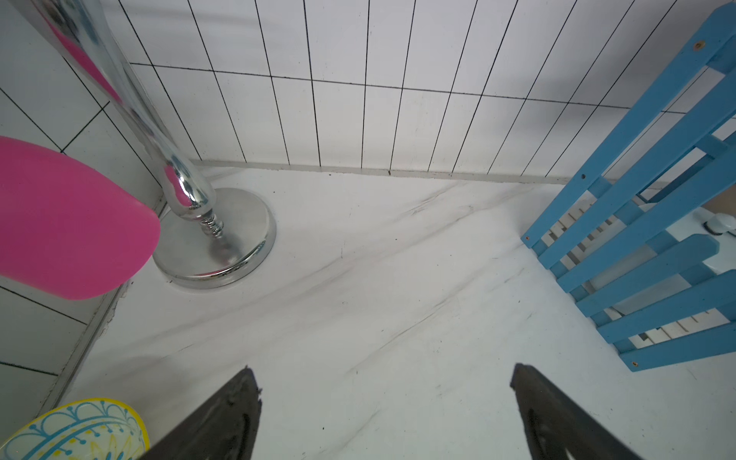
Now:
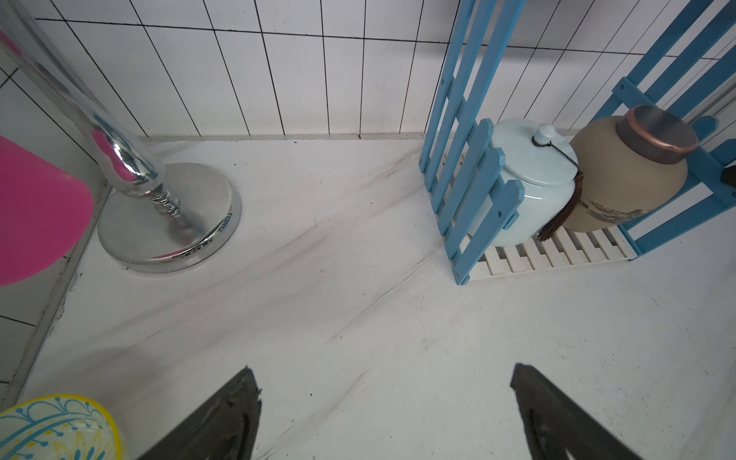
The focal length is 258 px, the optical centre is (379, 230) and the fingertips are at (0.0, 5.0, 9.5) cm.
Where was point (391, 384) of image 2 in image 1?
[402, 429]
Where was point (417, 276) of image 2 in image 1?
[436, 318]
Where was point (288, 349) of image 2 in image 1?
[305, 378]
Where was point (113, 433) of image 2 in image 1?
[143, 442]
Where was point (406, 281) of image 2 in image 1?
[425, 322]
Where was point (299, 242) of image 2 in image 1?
[325, 271]
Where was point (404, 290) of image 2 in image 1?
[422, 331]
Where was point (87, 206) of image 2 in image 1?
[153, 232]
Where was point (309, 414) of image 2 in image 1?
[320, 449]
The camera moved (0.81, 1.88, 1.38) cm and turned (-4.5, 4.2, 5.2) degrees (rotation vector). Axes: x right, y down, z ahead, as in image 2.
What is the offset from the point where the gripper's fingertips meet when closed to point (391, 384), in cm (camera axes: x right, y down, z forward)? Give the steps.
Same point in image 1: (402, 429)
Lens distortion: small, but non-square pixels can throw off triangulation
Estimated depth ~ 26.7 cm
Right of the camera ~ 1.2 cm
Down from the camera ~ 14.9 cm
From the fingertips = (right, down, depth) - fingertips = (1.2, 14.9, 26.7) - (0.0, 5.0, 9.5) = (1.2, 9.9, 17.2) cm
Is that point where the fingertips would close? no
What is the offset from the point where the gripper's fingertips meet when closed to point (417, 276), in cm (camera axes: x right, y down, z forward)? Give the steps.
Same point in image 1: (436, 318)
Lens distortion: small, but non-square pixels can throw off triangulation
Estimated depth ~ 33.2 cm
Right of the camera ~ 4.9 cm
Down from the camera ~ 5.5 cm
From the fingertips = (right, down, depth) - fingertips = (4.9, 5.5, 33.2) - (0.0, 5.0, 9.5) = (4.9, 0.5, 23.7) cm
Is that point where the fingertips would close? no
